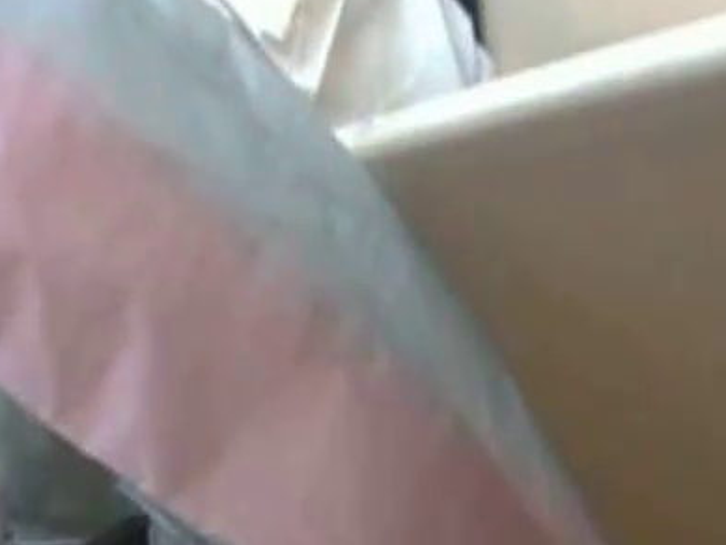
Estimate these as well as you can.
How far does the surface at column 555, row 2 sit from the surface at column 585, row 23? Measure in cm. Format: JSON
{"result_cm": 3.1}
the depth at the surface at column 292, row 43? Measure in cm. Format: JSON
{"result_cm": 64.8}
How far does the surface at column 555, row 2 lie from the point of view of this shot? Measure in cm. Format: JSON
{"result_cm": 77.0}
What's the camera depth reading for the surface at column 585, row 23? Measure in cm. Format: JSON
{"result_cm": 75.2}
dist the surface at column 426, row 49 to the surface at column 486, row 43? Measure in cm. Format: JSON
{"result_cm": 9.1}
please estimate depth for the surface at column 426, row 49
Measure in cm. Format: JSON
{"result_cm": 76.6}
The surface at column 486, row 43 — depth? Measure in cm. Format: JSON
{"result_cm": 83.4}
